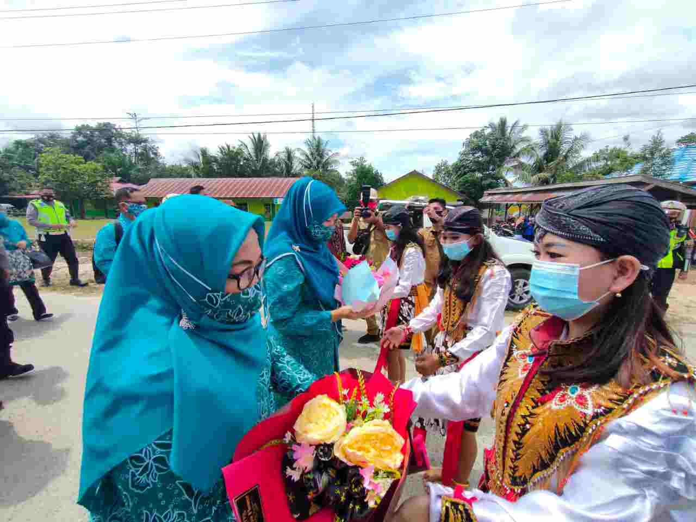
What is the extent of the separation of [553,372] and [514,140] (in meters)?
29.3

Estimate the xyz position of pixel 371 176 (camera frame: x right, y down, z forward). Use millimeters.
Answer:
(2455, -8775, 34312)

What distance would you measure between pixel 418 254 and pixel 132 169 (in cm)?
5273

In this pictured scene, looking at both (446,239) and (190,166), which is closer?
(446,239)

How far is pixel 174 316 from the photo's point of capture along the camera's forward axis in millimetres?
1162

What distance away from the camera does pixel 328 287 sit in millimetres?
2182

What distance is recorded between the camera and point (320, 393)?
41.7 inches

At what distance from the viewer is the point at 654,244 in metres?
0.92

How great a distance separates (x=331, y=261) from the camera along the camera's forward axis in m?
2.36

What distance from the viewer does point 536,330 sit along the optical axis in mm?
1190

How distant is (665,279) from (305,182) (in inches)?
235

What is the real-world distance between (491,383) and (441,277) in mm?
1205

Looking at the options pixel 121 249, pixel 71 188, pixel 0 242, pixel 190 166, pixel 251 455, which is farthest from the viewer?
pixel 190 166

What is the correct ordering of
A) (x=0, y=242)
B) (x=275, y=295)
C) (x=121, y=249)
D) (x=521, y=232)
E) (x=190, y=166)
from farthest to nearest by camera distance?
1. (x=190, y=166)
2. (x=521, y=232)
3. (x=0, y=242)
4. (x=275, y=295)
5. (x=121, y=249)

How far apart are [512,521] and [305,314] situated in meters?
1.35

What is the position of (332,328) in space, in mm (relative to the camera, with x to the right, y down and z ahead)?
(-101, 438, 2156)

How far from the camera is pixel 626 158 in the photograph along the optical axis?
23.2m

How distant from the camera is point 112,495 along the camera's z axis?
3.44ft

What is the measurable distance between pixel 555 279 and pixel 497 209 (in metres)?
35.7

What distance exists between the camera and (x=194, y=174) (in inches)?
1444

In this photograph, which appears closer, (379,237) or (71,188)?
(379,237)

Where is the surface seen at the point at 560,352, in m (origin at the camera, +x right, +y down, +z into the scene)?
(0.68, 0.29, 1.06)

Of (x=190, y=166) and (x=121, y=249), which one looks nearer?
(x=121, y=249)
